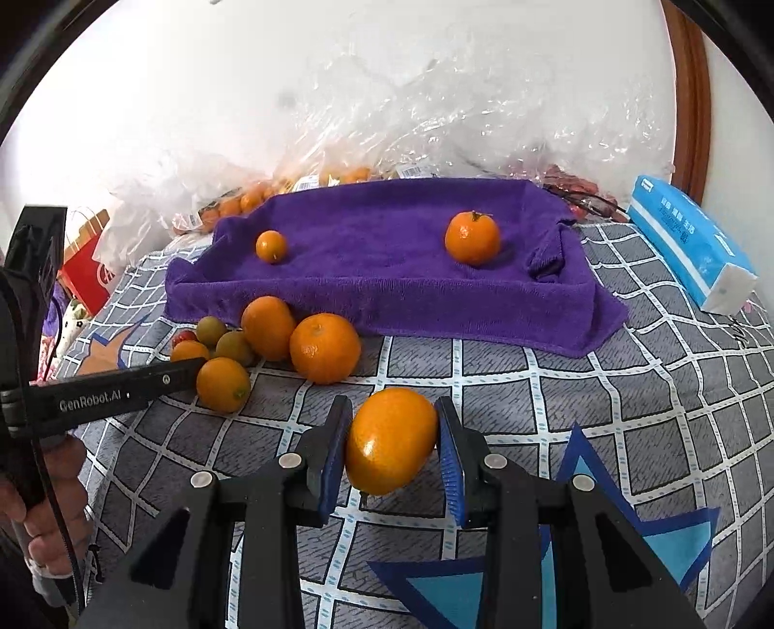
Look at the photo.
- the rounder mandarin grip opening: 4 cm.
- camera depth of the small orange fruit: 26 cm.
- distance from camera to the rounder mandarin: 20 cm.
